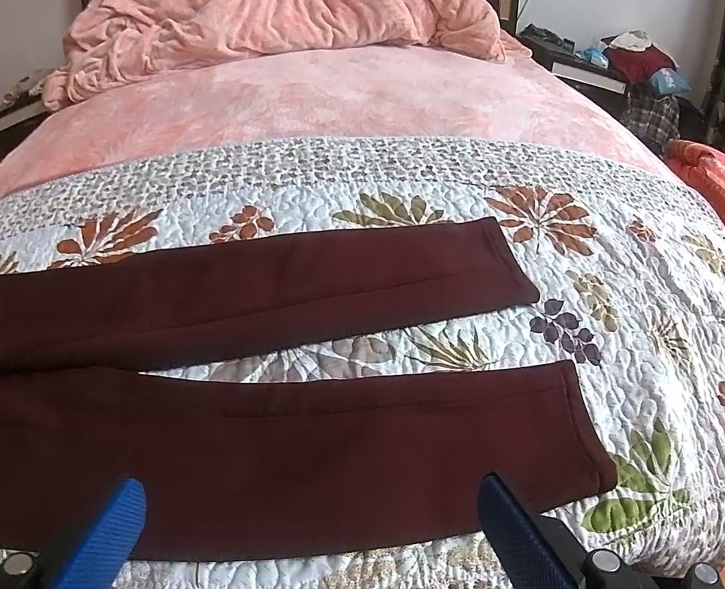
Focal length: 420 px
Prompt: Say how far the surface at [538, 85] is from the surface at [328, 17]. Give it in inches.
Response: 25.3 in

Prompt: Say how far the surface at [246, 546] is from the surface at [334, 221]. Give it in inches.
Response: 14.3 in

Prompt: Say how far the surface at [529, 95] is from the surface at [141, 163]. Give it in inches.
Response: 35.8 in

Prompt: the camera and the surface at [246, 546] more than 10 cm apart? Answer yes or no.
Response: Yes

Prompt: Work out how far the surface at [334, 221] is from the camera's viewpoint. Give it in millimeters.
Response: 488 mm

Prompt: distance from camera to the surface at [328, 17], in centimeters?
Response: 106.8 cm

